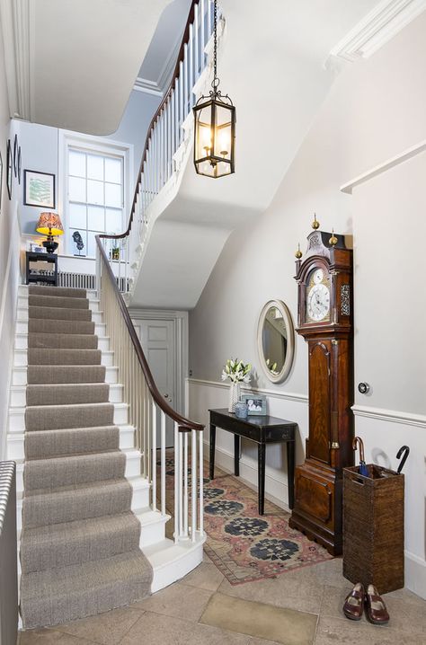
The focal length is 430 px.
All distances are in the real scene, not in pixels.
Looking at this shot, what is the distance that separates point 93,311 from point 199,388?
1857 millimetres

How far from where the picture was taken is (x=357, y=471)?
2.68 metres

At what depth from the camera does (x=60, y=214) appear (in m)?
6.69

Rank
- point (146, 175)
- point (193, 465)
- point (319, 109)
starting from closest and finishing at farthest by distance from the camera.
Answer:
point (193, 465) < point (319, 109) < point (146, 175)

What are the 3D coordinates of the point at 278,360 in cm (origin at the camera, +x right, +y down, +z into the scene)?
(62, 36, 409)

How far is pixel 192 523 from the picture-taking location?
2.89m

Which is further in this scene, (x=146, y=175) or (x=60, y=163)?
(x=60, y=163)

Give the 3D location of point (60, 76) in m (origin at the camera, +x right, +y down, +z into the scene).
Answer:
(-0.99, -1.60, 2.80)

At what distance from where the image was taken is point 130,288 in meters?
5.52

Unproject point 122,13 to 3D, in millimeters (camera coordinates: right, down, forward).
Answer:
(-466, -1596, 2225)

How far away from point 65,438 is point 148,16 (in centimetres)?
277

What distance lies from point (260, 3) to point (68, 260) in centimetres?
488

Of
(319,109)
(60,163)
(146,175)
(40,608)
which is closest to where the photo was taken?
(40,608)

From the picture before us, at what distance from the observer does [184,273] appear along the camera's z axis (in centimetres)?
525

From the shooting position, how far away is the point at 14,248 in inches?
180

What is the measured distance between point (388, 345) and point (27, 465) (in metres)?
2.53

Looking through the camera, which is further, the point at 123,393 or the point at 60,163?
the point at 60,163

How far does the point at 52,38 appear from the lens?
2.43m

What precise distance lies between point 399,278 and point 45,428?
9.17 feet

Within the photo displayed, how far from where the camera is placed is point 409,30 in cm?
275

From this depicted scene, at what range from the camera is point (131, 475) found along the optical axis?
3270 mm

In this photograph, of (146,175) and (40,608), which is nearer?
(40,608)

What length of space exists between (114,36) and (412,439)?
2913mm
